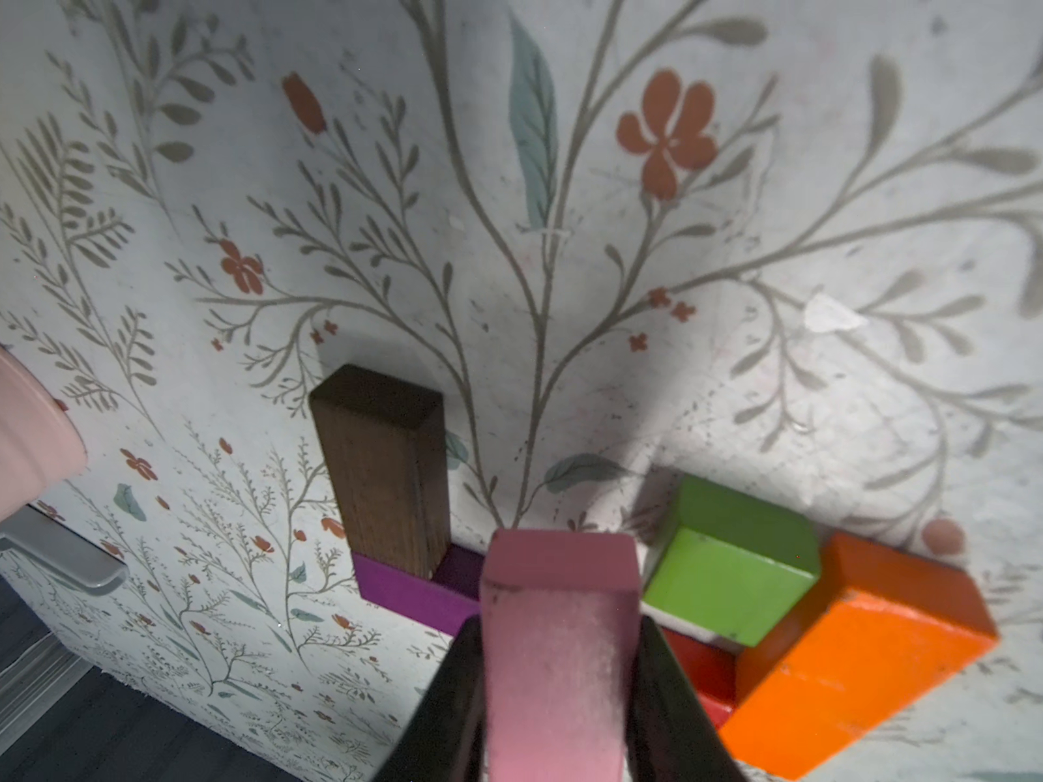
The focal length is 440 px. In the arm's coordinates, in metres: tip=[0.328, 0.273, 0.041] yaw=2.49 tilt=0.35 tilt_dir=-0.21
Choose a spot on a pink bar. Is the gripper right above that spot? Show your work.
Pink bar: pixel (560, 642)
Spot straight below the gripper: (570, 633)
Offset right in the picture ≈ 0.001 m
Offset up in the picture ≈ 0.017 m, ignoring height (the point only appears below the landing spot because of the viewpoint)
Picture right, in the arm's axes = (cos(yaw), sin(yaw)) = (cos(2.49), sin(2.49)) = (-0.795, 0.606)
Picture up, in the arm's axes = (-sin(yaw), cos(yaw)) = (-0.606, -0.795)
Move = offset right * picture right + offset up * picture up = 0.001 * (-0.795, 0.606) + 0.017 * (-0.606, -0.795) = (-0.011, -0.013) m
Target = tip + move = (0.328, 0.273) + (-0.011, -0.013) = (0.317, 0.260) m
Distance to move = sqrt((-0.011)^2 + (-0.013)^2) = 0.017 m
Lined up (within 0.02 m)? 0.017 < 0.02, so yes
